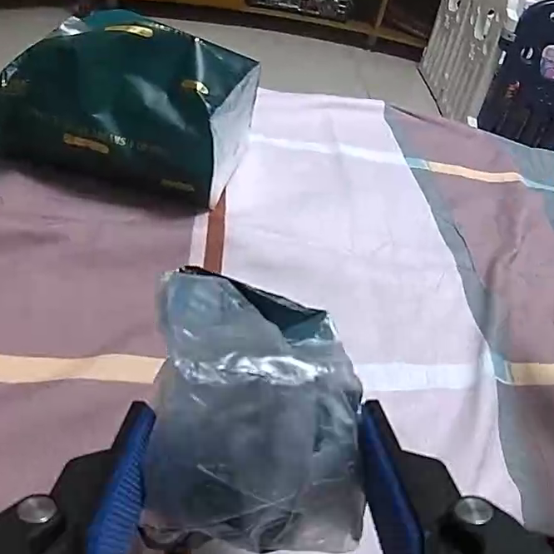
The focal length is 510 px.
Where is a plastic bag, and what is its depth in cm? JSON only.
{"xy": [252, 462], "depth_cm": 9.8}
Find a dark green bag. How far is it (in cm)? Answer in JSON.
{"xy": [117, 95], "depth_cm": 26.9}
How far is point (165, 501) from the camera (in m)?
0.10
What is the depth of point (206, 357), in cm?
10.9
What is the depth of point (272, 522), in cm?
10.1
